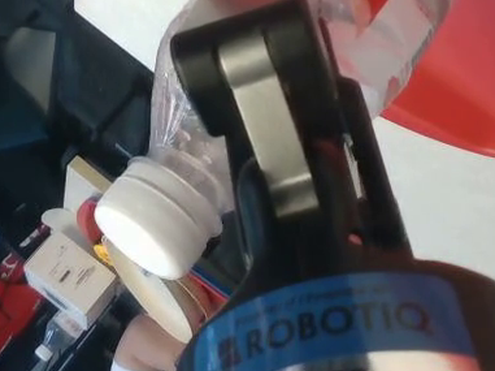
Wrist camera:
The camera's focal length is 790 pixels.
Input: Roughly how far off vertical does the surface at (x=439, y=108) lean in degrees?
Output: 29°
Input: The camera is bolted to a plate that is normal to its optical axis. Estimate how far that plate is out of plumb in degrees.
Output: 21°
